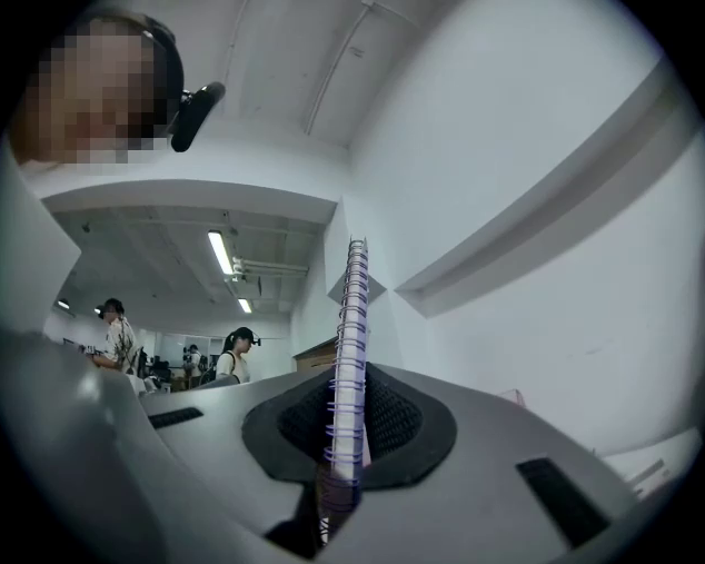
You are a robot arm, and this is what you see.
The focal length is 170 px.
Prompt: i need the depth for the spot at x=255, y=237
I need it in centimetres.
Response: Approximately 285.7 cm

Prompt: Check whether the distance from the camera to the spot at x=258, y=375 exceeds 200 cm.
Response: Yes

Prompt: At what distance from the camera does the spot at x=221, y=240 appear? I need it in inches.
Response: Approximately 84.9 in

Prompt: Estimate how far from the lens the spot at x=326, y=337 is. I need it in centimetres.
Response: Approximately 183.6 cm

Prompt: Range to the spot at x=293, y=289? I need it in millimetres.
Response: Approximately 4732 mm

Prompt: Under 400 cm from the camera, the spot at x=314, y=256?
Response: Yes

